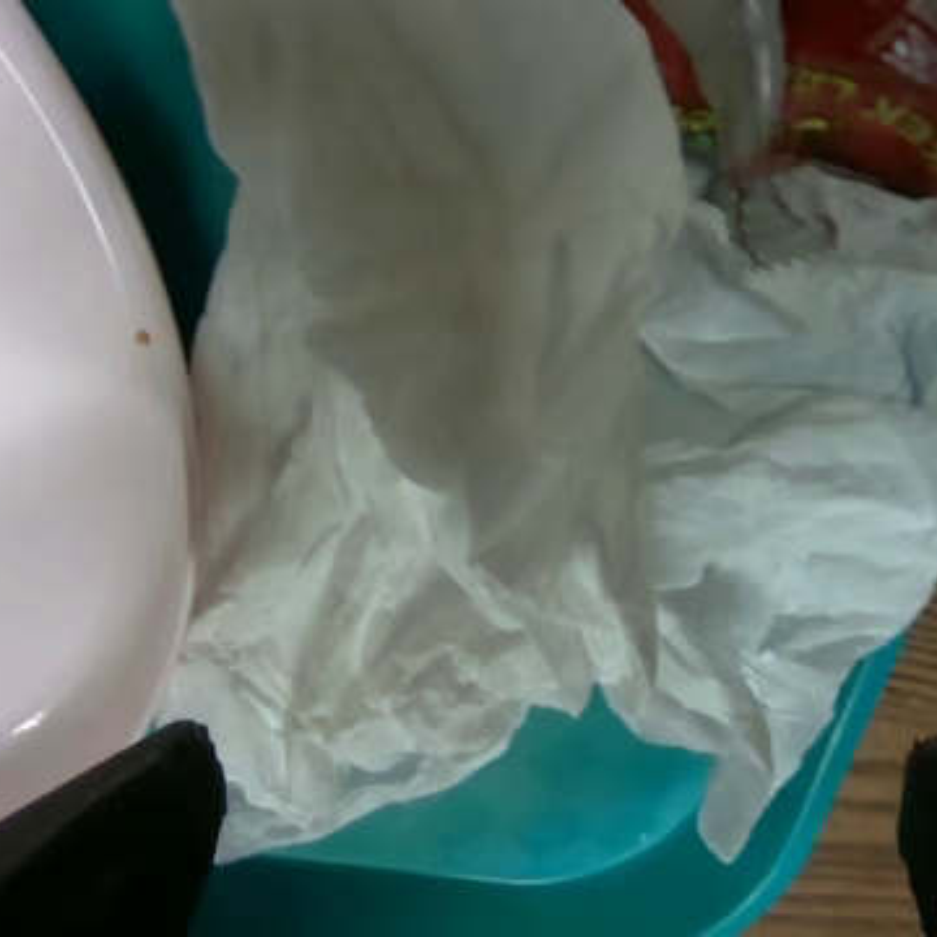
Q1. Is 4 cm more than the distance from the fingertips to the teal tray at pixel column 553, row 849? True or false?
A1. False.

